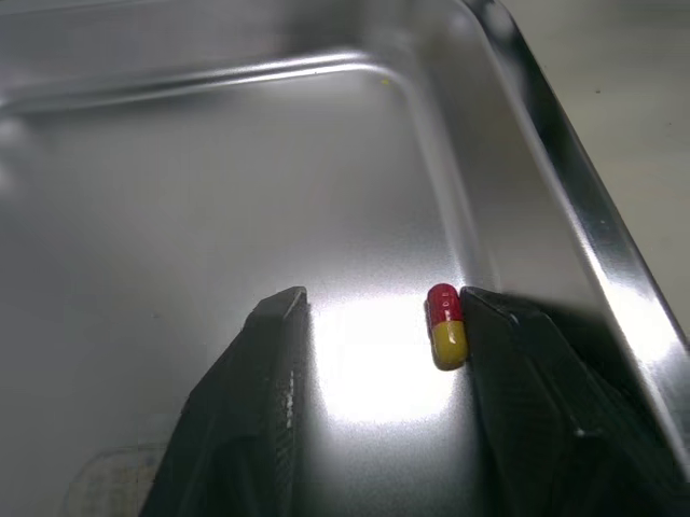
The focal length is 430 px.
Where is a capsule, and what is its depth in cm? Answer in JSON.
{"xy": [446, 325], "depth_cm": 9.7}
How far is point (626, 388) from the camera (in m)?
0.069
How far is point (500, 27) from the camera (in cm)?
11.7
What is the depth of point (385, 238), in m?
0.119
